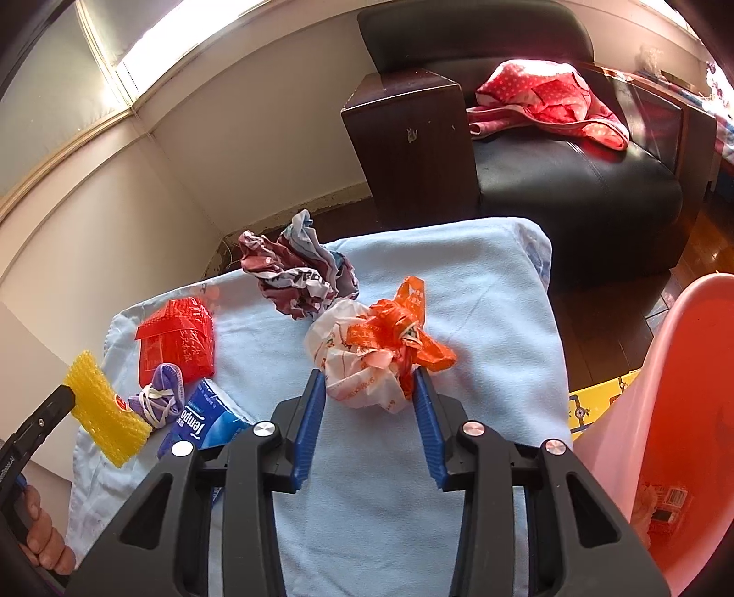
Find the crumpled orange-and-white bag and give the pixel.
[376, 345]
